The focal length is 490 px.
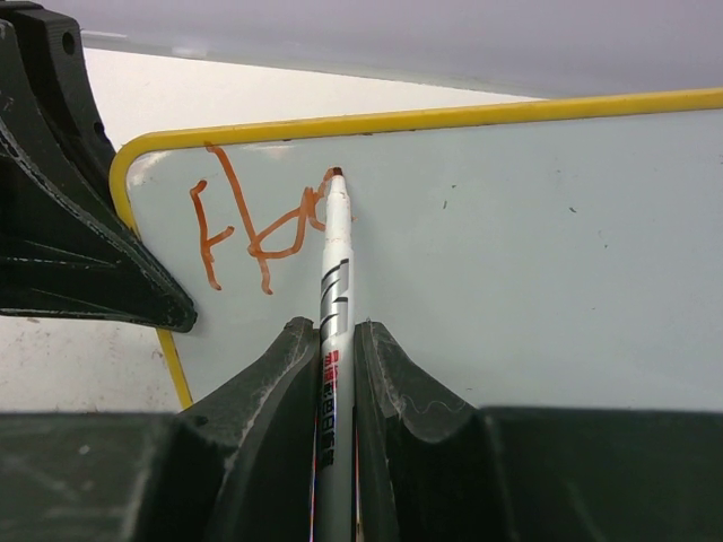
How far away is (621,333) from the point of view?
0.197 meters

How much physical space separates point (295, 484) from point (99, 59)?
2.247 ft

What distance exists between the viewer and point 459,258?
0.596ft

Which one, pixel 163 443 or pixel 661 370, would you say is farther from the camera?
pixel 661 370

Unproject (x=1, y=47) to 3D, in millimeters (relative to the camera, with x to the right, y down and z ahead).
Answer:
(-106, -66, 139)

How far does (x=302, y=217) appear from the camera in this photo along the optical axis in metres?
0.174

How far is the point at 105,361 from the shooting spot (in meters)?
0.351

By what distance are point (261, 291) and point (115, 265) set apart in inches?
2.14

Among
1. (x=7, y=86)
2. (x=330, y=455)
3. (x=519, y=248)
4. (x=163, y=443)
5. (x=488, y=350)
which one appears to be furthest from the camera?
(x=488, y=350)

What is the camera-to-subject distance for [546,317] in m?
0.194

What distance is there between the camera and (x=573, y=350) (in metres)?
0.201

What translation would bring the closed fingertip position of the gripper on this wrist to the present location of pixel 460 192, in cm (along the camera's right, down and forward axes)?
(4.1, -4.5, 2.0)

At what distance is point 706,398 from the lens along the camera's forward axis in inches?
8.35

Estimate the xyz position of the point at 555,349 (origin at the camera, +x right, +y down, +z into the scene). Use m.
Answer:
(0.078, 0.032, 0.201)

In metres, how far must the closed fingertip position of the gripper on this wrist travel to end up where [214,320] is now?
0.071

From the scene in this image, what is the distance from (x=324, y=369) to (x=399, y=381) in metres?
0.033

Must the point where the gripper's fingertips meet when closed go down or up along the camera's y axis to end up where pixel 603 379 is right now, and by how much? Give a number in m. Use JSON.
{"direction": "down", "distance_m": 0.028}

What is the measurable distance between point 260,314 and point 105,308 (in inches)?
2.33

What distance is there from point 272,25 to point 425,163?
49.7cm

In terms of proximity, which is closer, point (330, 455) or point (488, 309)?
point (330, 455)

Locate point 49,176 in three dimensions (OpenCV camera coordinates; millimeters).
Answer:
(-101, -31, 155)

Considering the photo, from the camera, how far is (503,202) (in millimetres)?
171

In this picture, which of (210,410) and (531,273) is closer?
(210,410)

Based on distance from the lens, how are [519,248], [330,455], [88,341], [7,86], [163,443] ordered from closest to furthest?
[163,443], [330,455], [7,86], [519,248], [88,341]

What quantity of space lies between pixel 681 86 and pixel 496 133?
1.489ft

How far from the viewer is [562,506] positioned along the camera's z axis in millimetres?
29

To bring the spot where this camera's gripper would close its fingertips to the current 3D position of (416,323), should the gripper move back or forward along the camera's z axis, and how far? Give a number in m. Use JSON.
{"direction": "forward", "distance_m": 0.046}
